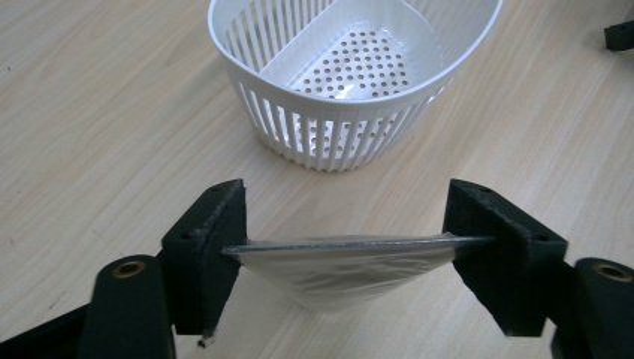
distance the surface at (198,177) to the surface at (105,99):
10.1 cm.
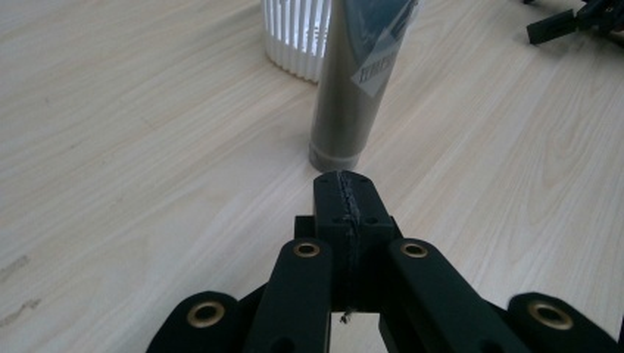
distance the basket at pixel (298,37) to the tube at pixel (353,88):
9.7 cm.
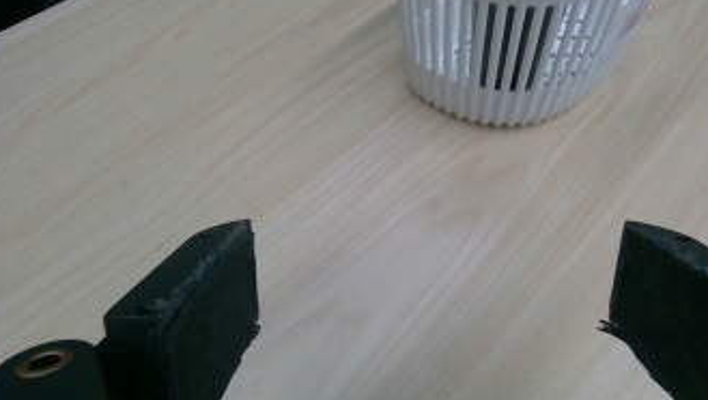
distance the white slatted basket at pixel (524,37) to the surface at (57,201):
26.5 cm.
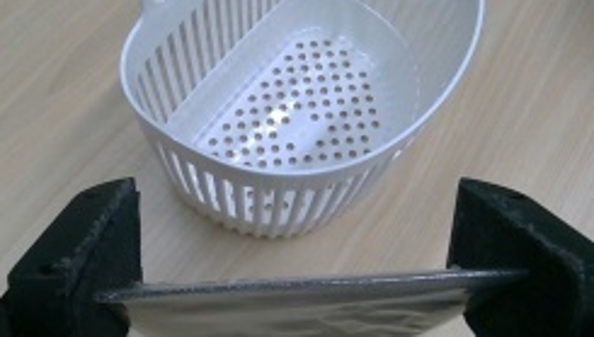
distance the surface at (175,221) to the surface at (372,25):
15.8 cm.
